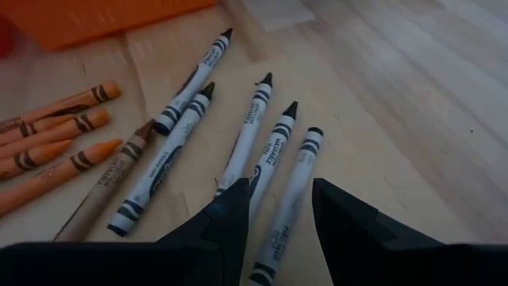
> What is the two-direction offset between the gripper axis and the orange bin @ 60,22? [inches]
It's 5.2in left and 2.8in up.
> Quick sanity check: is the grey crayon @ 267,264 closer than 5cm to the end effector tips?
yes
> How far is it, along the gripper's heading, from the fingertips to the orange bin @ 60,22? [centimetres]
The orange bin @ 60,22: 7.9cm.
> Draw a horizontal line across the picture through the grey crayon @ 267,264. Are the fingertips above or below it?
The fingertips appear above the grey crayon @ 267,264 in the picture.
